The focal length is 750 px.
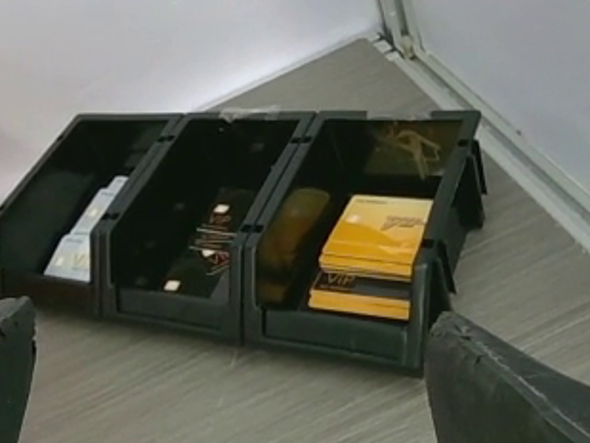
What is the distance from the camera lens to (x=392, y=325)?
0.447 metres

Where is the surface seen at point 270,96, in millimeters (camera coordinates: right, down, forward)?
(-26, -125, 753)

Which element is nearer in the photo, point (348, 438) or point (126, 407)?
point (348, 438)

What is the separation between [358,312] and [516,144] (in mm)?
209

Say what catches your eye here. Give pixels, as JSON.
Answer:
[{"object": "black compartment tray", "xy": [237, 235]}]

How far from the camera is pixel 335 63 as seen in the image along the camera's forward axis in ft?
2.490

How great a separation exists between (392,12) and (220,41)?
0.179 metres

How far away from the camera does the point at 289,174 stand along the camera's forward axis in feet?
1.692

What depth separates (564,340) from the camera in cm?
45.1

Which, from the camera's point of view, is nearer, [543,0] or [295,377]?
[295,377]

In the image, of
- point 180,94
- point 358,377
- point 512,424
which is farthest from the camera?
point 180,94

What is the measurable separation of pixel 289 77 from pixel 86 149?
0.222m

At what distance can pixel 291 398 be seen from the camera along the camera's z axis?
18.61 inches

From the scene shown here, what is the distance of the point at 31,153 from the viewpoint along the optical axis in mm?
773

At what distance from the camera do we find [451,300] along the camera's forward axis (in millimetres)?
498

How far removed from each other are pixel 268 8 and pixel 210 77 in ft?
0.304

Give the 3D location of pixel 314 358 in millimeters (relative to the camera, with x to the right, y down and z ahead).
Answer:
(12, 89, 491)

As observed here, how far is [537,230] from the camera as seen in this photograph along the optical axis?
523 millimetres
